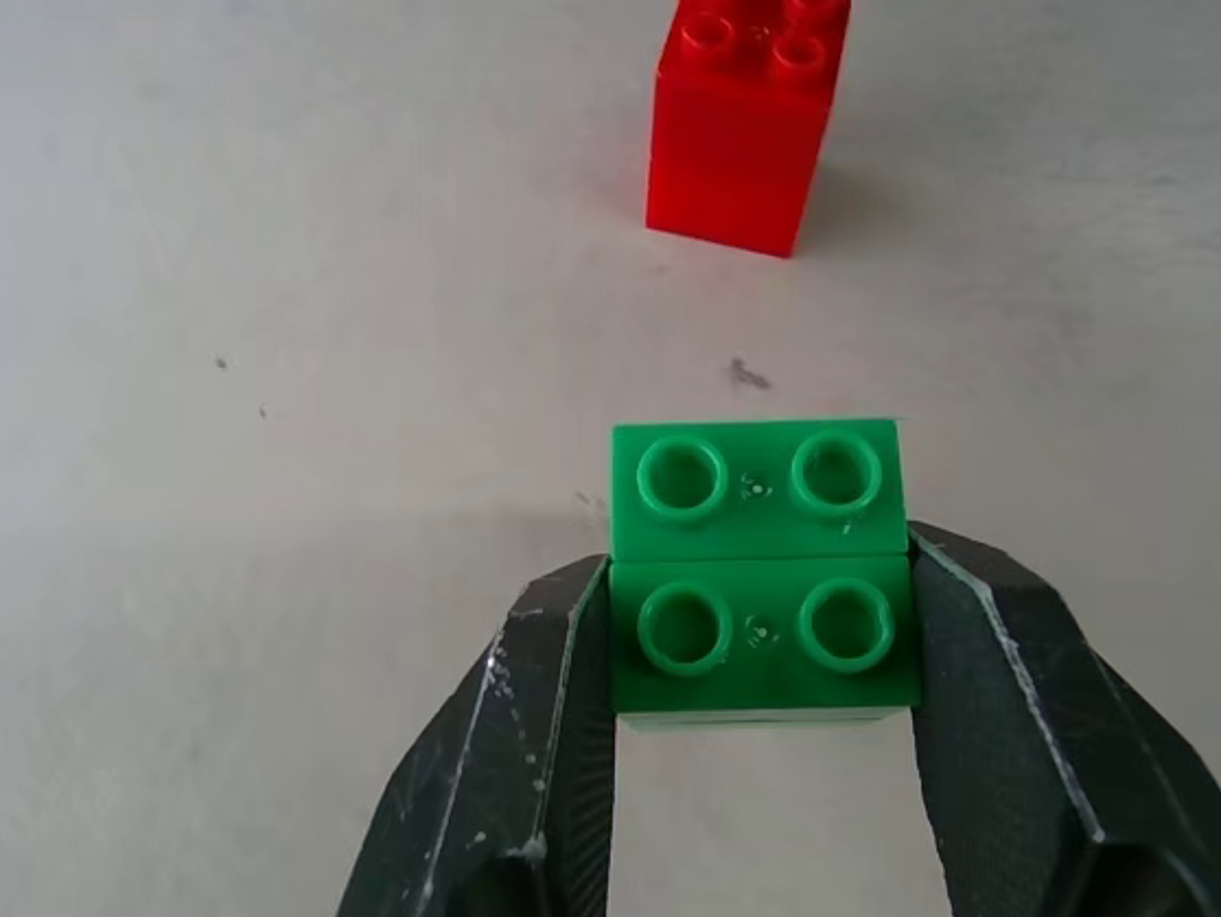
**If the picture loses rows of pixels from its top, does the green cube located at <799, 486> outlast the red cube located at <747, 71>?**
yes

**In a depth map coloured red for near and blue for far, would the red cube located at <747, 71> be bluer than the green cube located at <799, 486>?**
yes

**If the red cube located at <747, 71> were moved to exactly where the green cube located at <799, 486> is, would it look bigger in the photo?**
yes

